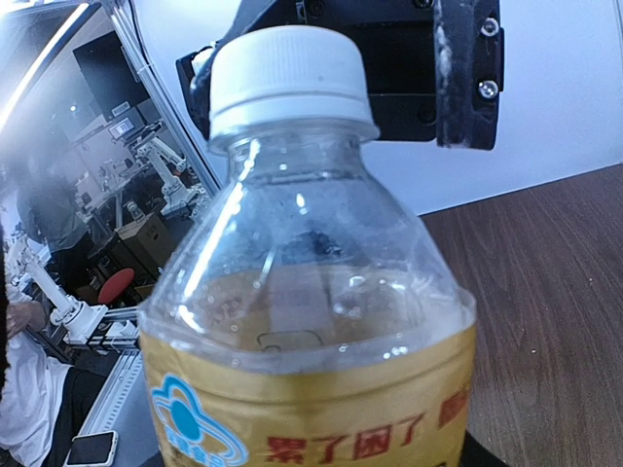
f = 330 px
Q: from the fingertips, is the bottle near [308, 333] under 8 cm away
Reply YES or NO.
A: YES
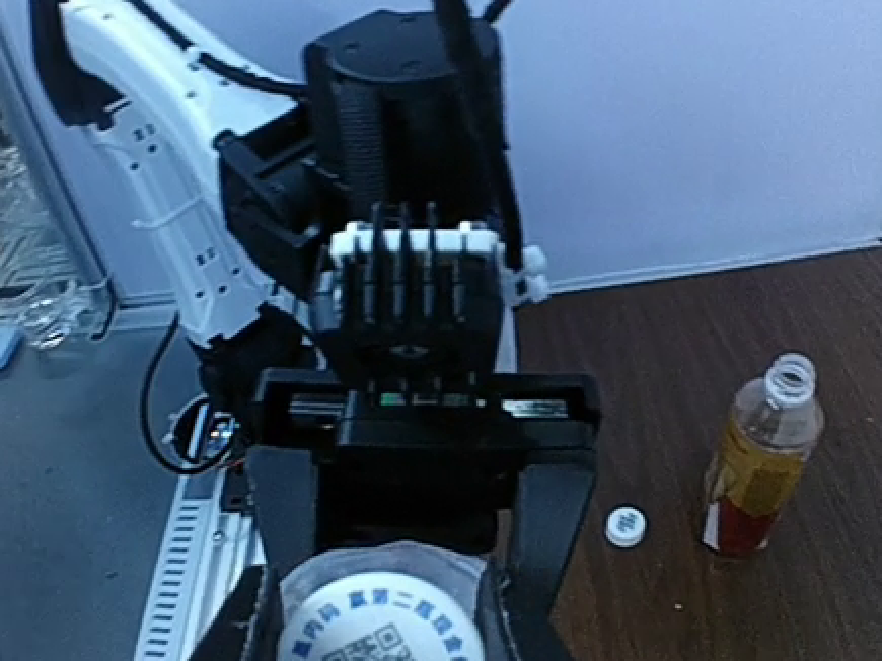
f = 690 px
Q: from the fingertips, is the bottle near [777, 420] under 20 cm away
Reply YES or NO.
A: NO
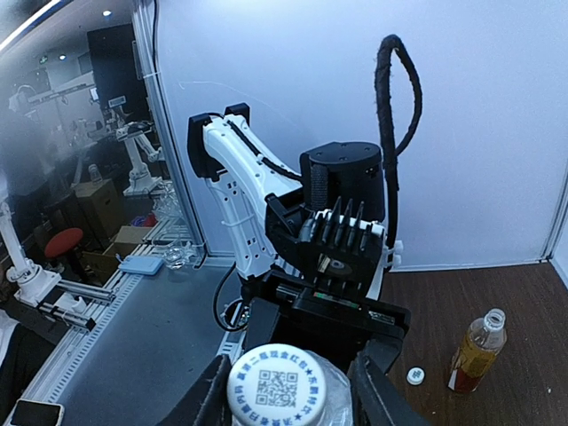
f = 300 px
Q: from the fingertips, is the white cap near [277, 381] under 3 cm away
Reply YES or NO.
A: YES
